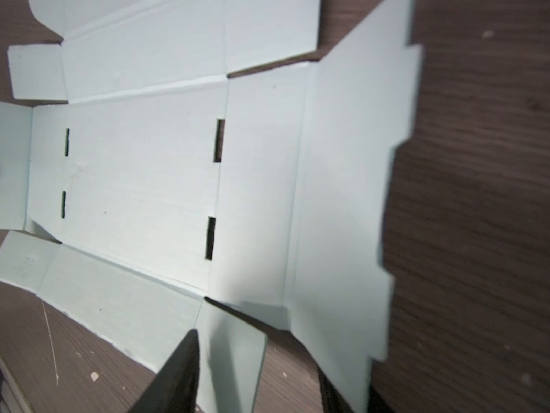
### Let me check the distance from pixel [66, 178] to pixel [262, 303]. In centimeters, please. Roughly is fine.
Straight line: 16 cm.

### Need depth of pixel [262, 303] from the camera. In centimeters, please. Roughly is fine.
About 10 cm.

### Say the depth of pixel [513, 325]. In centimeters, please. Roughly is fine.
7 cm from the camera.

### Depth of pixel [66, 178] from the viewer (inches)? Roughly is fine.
About 6 in.

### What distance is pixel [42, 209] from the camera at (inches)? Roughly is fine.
Estimated at 6 in.

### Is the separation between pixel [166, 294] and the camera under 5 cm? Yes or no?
no

